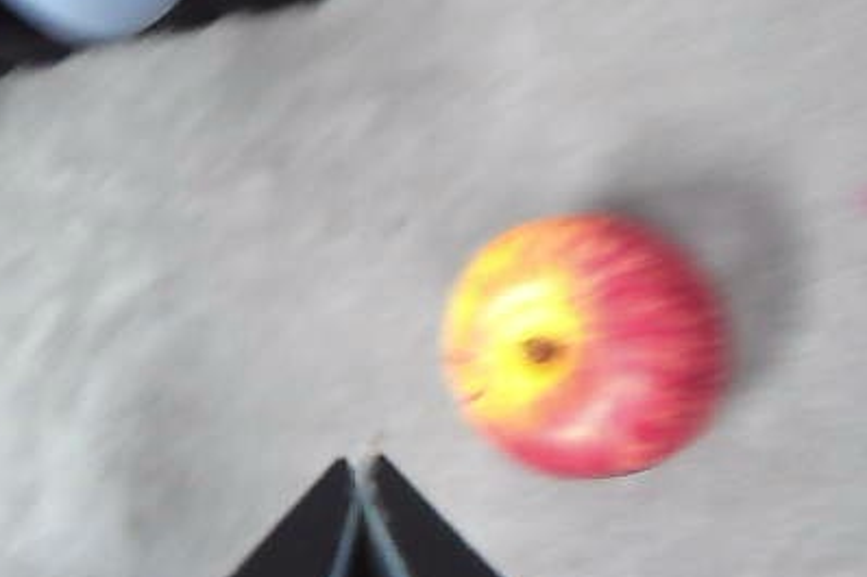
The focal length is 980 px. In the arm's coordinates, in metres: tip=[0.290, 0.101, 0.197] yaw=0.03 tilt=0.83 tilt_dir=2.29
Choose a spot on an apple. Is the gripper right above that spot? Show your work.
Apple: at (587, 345)
Going straight down, the gripper lands at: (730, 513)
Gap right in the image: about -0.015 m
Gap up in the image: about 0.040 m
Image right, in the arm's axes = (cos(yaw), sin(yaw)) = (cos(0.03), sin(0.03)) = (1.000, 0.030)
Image up, in the arm's axes = (-sin(yaw), cos(yaw)) = (-0.030, 1.000)
Move = gap right * image right + gap up * image up = -0.015 * (1.000, 0.030) + 0.040 * (-0.030, 1.000) = (-0.016, 0.040) m
Goal = tip + move = (0.290, 0.101) + (-0.016, 0.040) = (0.274, 0.141) m
Length of the move = sqrt((-0.016)^2 + 0.040^2) = 0.043 m
Lined up (within 0.02 m)? 0.043 >= 0.02, so no
